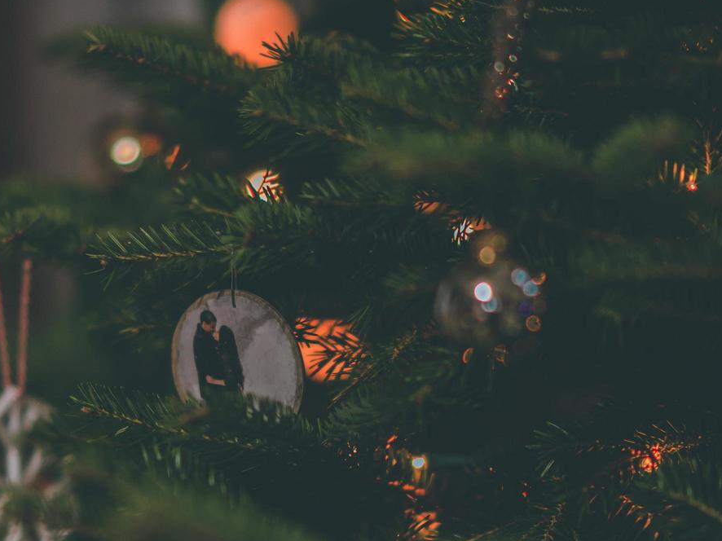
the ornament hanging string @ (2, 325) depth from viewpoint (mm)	488
